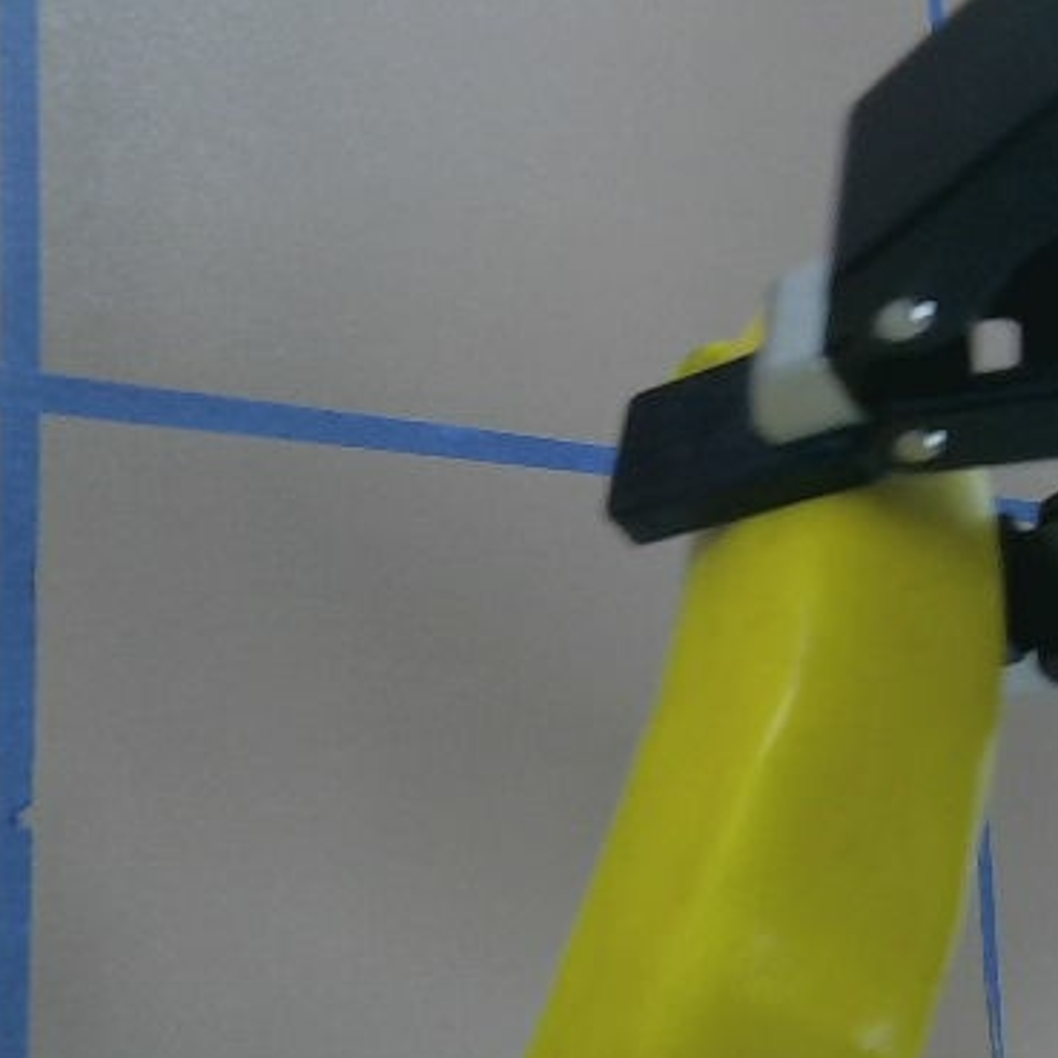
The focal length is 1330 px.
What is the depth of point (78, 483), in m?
0.33
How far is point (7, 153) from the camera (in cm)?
32.8
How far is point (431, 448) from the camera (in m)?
0.40
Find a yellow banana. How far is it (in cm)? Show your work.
Position in the image: (726, 1042)
Edge pixels: (610, 829), (951, 950)
Size in pixels = √((951 − 610)² + (950 − 829)²) = 362 px
Physical size ≈ 4.7 cm
Depth = focal length × physical size / size in pixels = 1330 × 4.7 / 362 = 17.3 cm
